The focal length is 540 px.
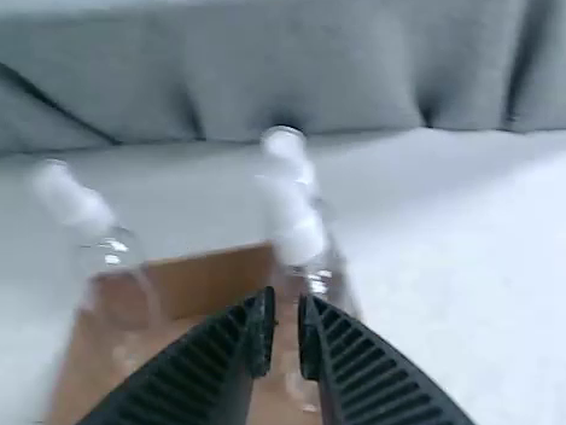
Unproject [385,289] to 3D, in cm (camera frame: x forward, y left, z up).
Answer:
(35.1, -6.7, -5.0)

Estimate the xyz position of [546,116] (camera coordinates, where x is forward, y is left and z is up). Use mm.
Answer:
(453, -223, 81)

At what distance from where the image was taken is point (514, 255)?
1.165 ft

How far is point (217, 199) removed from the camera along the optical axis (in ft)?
1.463

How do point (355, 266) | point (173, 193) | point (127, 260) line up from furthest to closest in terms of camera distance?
1. point (173, 193)
2. point (355, 266)
3. point (127, 260)

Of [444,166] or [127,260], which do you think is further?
[444,166]

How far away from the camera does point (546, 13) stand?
1.274 feet

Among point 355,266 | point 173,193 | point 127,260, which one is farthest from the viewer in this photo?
point 173,193

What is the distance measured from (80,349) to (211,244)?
5.01 inches

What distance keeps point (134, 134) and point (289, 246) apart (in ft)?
1.110

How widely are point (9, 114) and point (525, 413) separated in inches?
18.59

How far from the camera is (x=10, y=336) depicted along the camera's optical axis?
1.195 feet

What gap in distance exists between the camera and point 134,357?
1.087ft

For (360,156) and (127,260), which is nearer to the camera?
(127,260)

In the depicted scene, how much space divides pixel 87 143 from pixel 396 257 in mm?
322

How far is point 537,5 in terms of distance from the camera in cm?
38.4

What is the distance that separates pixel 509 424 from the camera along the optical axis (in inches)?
10.63

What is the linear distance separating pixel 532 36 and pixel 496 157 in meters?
0.095

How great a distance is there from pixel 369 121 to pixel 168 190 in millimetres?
188

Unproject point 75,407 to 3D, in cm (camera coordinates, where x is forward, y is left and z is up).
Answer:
(28.4, 10.5, -9.9)

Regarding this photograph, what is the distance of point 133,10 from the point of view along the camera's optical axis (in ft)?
1.207

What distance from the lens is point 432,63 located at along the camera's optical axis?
43.6 centimetres
